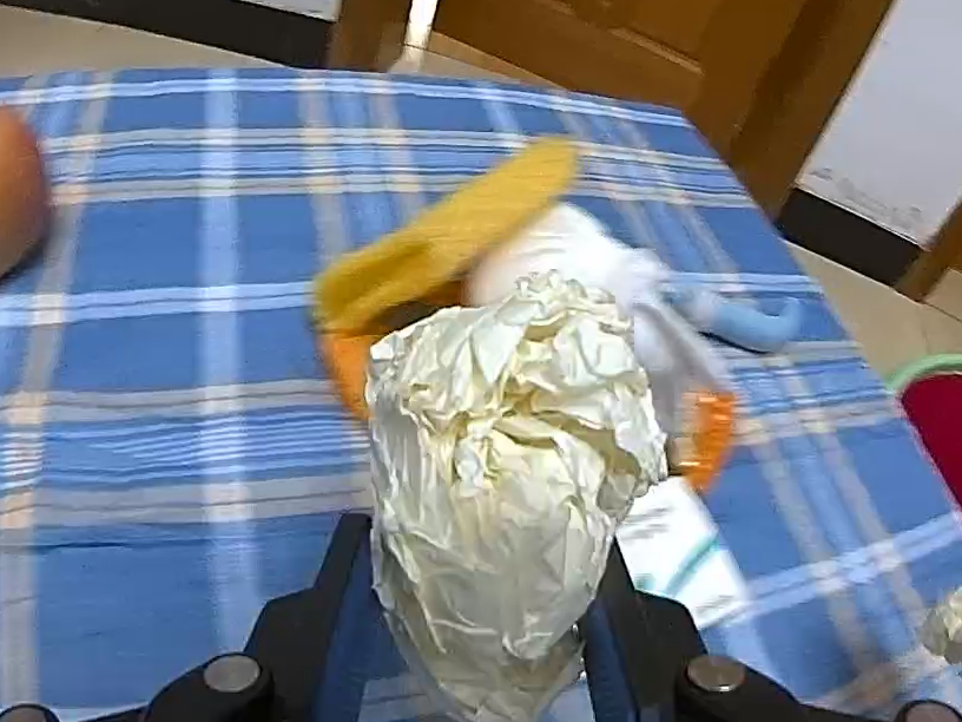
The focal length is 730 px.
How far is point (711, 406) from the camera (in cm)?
26.6
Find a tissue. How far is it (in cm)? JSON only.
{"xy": [515, 435], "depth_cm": 10.1}
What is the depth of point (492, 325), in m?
0.11
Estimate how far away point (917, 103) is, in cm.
116.8
